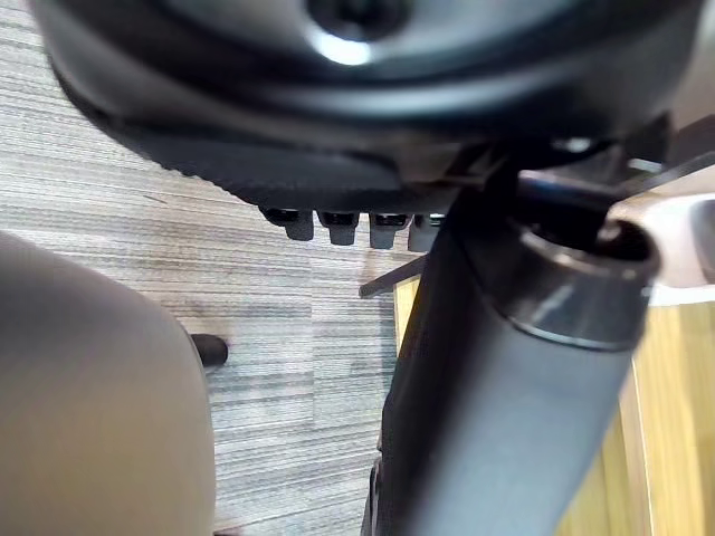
Looking at this photo, is point (55, 471) or point (142, 252) farther from where the picture was taken? Tell me briefly.
That's point (142, 252).
the depth at point (18, 410)? Tell me briefly.
Approximately 9.1 cm.
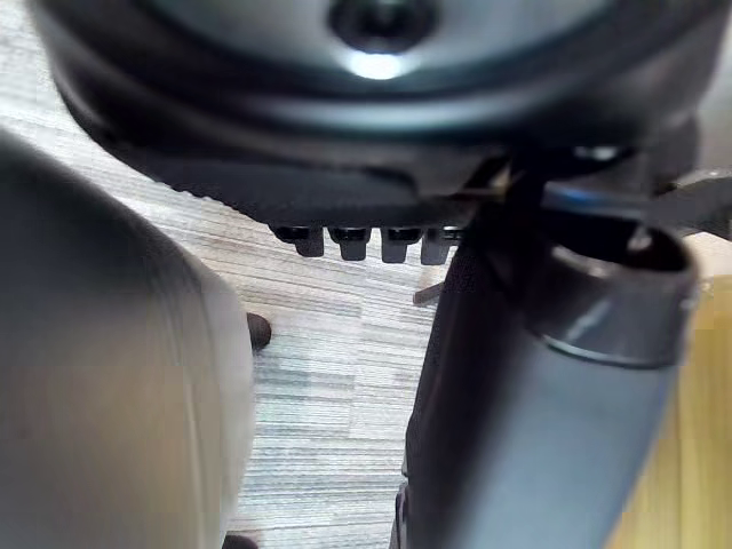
Looking at this photo, is point (398, 366) or point (14, 198) farther from where the picture was taken? Tell me briefly.
That's point (398, 366).
the depth at point (79, 307)? Tell me briefly.
Approximately 10.5 cm.
